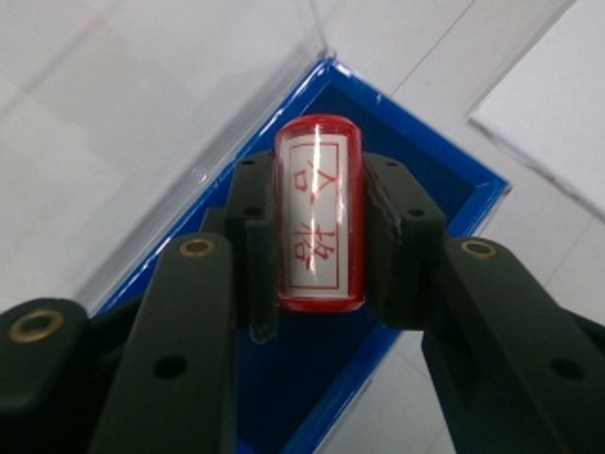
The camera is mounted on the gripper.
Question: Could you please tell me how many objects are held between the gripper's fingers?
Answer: One

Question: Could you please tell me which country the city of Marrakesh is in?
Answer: Morocco

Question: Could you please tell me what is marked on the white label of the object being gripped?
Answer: Red characters inside a red border

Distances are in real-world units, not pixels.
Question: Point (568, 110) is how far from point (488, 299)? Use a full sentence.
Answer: From point (488, 299) to point (568, 110) it is 139mm.

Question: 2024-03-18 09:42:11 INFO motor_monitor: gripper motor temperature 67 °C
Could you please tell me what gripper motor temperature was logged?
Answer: 67 °C

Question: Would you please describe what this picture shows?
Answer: A dark gripper is holding a small red cylinder with a white label above an open blue box on a light tiled surface.

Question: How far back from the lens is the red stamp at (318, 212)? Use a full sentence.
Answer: The camera sees the red stamp at (318, 212) at a depth of 98mm.

